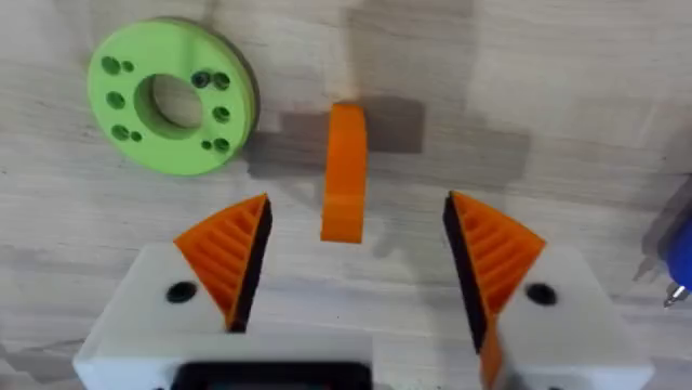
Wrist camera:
the spot at (350, 133) depth (from camera): 206 millimeters
sensor-to-spot at (444, 329) distance: 340 millimeters
3D dist the spot at (106, 234) to the spot at (570, 100): 328 millimeters
range to the spot at (60, 134): 250 millimeters
the spot at (106, 234) camera depth: 287 millimeters
the spot at (570, 100) compared to the spot at (79, 341), nearer: the spot at (570, 100)
distance the spot at (439, 154) to the spot at (60, 134): 243 millimeters
camera range to the spot at (439, 154): 261 millimeters
